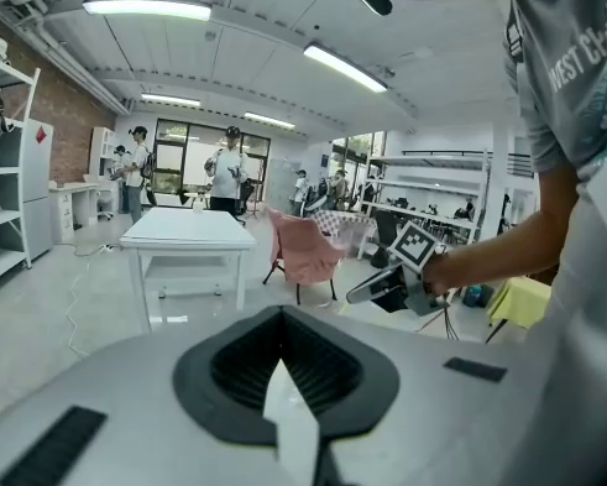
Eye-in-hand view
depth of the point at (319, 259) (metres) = 1.6
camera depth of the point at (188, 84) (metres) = 2.2
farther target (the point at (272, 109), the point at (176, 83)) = point at (272, 109)
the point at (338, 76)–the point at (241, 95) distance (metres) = 1.9
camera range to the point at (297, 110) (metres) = 3.4
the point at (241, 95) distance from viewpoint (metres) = 2.7
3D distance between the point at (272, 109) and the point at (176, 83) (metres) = 2.0
